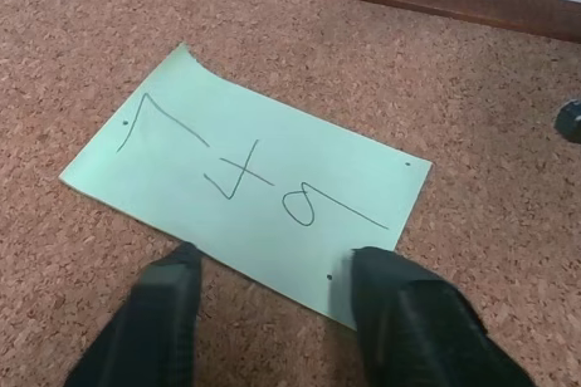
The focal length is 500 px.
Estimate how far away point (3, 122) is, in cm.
12.8
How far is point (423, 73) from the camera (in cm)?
14.1
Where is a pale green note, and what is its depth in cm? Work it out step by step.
Position in the image: (274, 189)
Endpoints: (118, 109), (393, 247)
Size in the image = sqrt((393 - 118)^2 + (247 - 109)^2) = 308 px
True size ≈ 7.7 cm
Distance from the camera = focal length * true size / size in the image = 500 * 7.7 / 308 = 12.5 cm
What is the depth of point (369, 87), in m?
0.14
